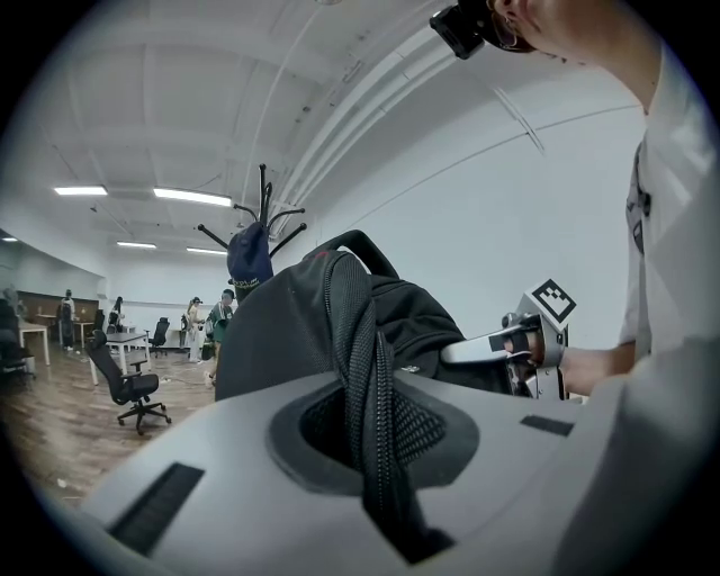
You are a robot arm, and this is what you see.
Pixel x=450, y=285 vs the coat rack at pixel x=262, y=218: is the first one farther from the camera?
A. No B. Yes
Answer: B
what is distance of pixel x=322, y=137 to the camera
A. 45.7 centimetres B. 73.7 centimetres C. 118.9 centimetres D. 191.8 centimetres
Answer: C
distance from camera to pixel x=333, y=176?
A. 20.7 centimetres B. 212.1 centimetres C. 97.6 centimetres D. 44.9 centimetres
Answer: B
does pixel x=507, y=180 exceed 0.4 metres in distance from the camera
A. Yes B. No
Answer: A
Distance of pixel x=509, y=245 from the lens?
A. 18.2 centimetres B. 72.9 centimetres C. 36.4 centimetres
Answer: B
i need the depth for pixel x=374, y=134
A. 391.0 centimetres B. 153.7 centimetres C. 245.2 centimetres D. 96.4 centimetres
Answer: B
